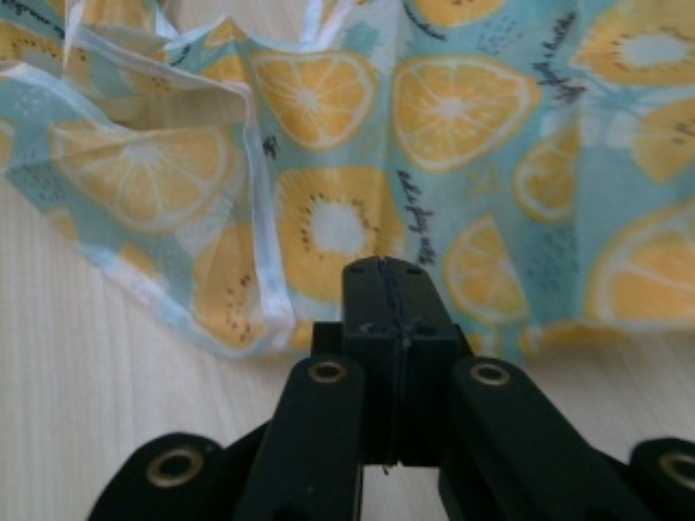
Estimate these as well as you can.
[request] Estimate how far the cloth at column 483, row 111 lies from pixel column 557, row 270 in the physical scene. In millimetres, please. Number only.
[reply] 57
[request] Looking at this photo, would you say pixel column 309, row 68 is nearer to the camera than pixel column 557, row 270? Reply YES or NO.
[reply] NO
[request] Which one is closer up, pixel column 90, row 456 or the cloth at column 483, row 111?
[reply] pixel column 90, row 456
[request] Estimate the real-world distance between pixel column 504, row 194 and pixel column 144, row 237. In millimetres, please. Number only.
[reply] 113
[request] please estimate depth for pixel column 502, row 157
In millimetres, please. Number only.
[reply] 148
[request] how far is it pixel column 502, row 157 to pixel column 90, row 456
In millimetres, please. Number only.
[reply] 151
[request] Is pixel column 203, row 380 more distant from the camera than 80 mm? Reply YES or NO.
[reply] YES
